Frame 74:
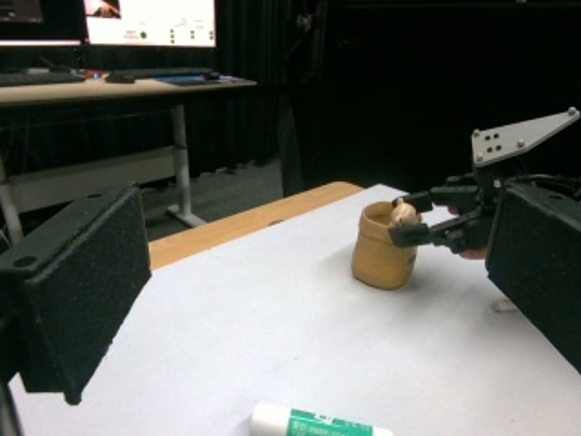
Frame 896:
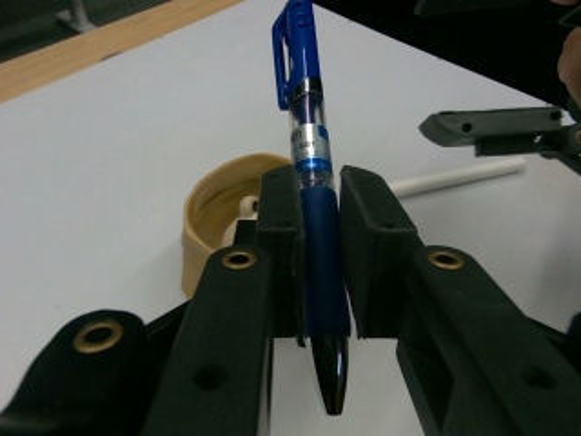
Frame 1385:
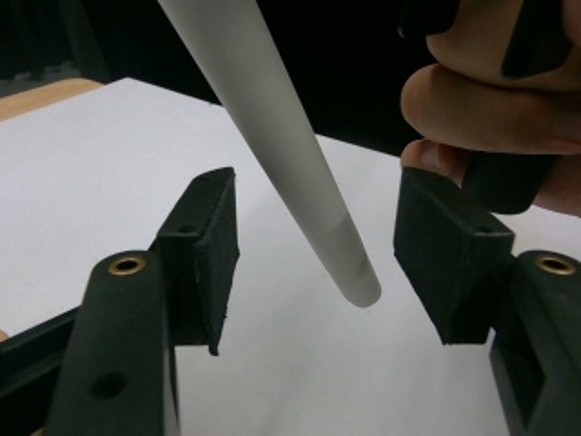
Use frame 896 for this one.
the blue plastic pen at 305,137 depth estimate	11 cm.
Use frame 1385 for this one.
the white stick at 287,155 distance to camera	10 cm.
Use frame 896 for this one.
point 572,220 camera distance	31 cm.
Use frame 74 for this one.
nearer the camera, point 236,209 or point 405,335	Point 405,335.
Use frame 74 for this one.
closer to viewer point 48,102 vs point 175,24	Point 48,102.
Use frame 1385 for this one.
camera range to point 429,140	14 cm.
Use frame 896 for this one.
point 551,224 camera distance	31 cm.
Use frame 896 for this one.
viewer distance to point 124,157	32 cm.
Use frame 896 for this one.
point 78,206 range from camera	29 cm.
